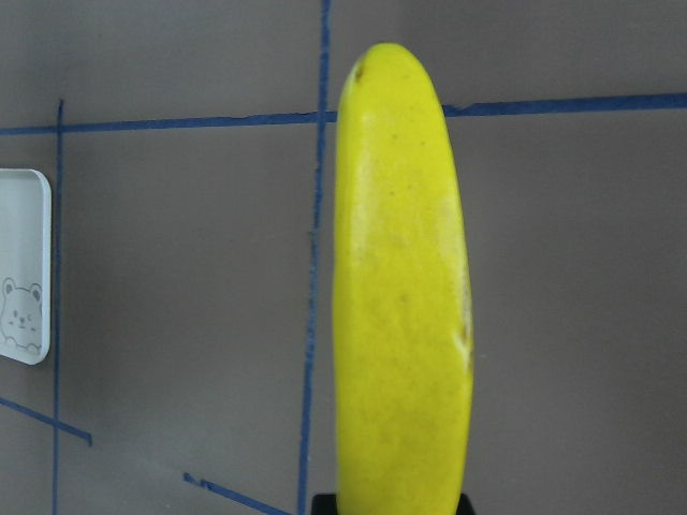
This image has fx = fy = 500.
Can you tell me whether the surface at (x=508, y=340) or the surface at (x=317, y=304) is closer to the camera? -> surface at (x=508, y=340)
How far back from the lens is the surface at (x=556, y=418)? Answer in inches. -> 14.9
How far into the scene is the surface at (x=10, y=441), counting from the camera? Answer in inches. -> 29.0
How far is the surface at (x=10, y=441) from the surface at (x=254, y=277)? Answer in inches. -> 20.9
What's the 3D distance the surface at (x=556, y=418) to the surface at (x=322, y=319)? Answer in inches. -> 8.5
